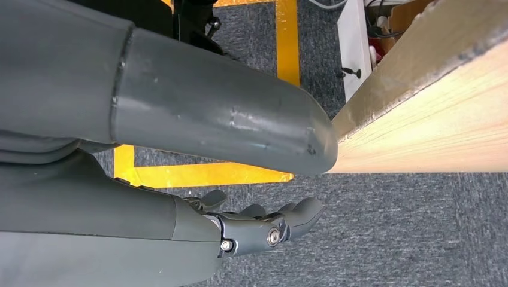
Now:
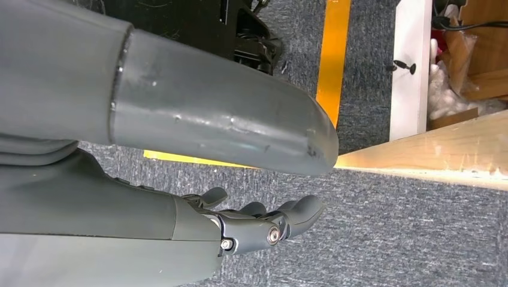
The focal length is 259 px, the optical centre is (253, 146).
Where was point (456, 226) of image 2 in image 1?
[420, 211]
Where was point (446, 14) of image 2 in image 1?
[378, 25]
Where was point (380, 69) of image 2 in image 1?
[332, 77]
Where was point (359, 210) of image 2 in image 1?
[333, 210]
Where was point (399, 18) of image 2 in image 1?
[341, 31]
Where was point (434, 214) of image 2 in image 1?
[400, 203]
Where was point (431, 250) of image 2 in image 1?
[403, 238]
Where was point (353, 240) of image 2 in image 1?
[331, 240]
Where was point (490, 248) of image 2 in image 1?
[452, 226]
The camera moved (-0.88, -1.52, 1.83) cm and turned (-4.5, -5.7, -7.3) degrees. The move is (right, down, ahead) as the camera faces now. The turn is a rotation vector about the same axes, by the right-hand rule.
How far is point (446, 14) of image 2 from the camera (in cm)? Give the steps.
Match in image 1: (378, 25)
Lens distortion: small
Without the rotation = (378, 25) rotated by (4.5, 5.7, 7.3) degrees = (435, 12)
Disparity in x = 435 - 446 = -11 px
Pixels from centre = 435 - 253 = 182 px
Depth = (focal length · move right - pixels from centre · move ahead) / disparity = (259 · (-0.88) - 182 · 1.83) / (-11) = (-227.92 - 333.06) / (-11) = -560.98 / (-11) = 51.0 cm
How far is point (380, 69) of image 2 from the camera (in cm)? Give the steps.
Match in image 1: (332, 77)
Lens distortion: small
Without the rotation = (332, 77) rotated by (4.5, 5.7, 7.3) degrees = (373, 65)
Disparity in x = 373 - 380 = -7 px, too small to triangulate
Estimated depth ≈ 63.5 cm
